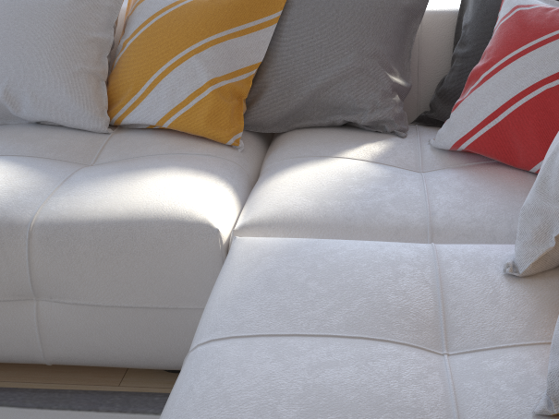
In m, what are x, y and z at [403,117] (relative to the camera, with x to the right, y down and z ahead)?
(0.34, -0.25, 2.22)

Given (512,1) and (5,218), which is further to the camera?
(512,1)

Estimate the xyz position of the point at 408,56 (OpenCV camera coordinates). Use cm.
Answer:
(37, -43, 228)

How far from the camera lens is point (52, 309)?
70.7 inches

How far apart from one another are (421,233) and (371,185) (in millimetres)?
214

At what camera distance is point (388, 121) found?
2.19 meters

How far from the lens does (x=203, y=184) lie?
73.8 inches

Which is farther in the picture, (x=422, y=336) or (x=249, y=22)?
(x=249, y=22)

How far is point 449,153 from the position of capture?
206 centimetres

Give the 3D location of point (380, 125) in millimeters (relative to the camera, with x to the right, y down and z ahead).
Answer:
(273, -227, 2202)

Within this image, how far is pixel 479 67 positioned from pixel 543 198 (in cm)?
68

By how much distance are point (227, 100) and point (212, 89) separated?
0.17 ft

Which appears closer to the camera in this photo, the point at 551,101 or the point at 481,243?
the point at 481,243

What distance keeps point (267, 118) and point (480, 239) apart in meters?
0.81

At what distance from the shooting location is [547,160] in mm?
1423

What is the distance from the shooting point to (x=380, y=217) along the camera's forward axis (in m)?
1.70

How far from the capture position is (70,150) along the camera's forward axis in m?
2.16

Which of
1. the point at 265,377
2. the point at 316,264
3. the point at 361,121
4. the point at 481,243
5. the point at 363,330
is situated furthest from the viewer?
the point at 361,121

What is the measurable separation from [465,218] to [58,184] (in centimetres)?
92

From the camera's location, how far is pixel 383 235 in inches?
65.7

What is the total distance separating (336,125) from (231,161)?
35 centimetres

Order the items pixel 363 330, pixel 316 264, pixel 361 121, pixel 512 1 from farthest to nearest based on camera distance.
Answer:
pixel 361 121, pixel 512 1, pixel 316 264, pixel 363 330

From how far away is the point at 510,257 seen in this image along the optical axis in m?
1.44
